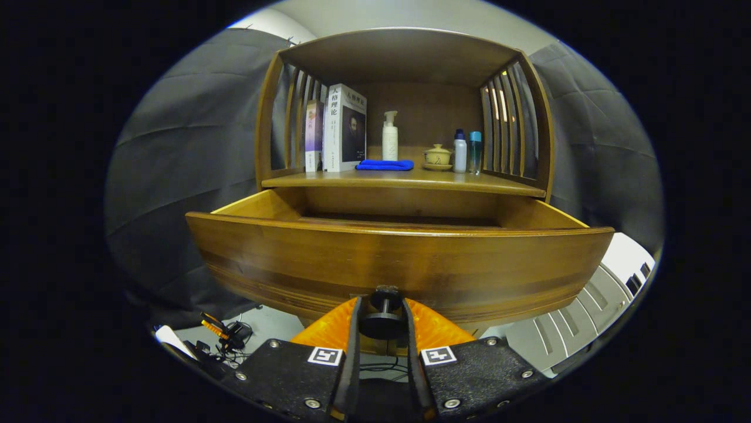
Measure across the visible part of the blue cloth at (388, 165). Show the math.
True size ~ 14.4 cm
Edges: (358, 165), (413, 165)
Size in pixels = 413 - 358 = 55 px
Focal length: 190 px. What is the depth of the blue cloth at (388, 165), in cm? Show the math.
Depth = focal length * true size / size in pixels = 190 * 14.4 / 55 = 49.7 cm
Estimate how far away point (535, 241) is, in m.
0.125
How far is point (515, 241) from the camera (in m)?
0.126
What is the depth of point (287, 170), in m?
0.402
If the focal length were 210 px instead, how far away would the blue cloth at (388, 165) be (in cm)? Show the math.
Depth = focal length * true size / size in pixels = 210 * 14.4 / 55 = 55.0 cm
